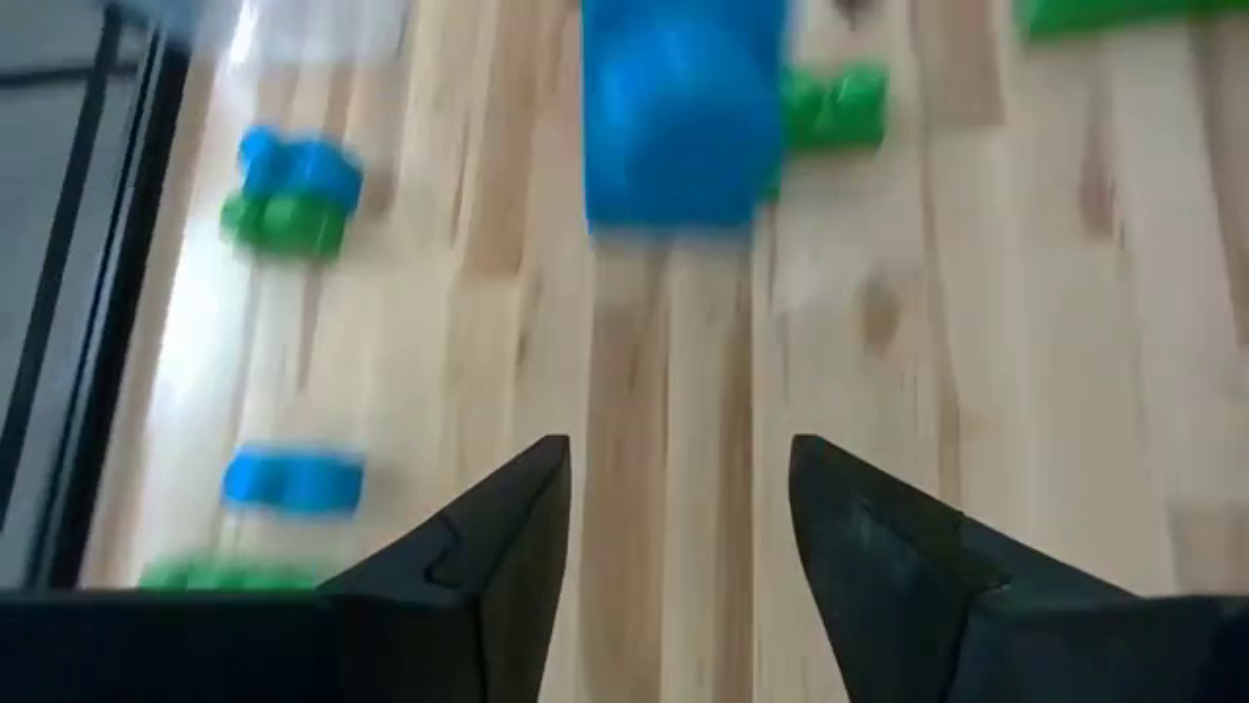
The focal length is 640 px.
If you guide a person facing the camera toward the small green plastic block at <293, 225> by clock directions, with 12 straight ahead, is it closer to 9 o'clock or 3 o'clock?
3 o'clock
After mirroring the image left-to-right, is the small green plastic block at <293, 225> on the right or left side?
right
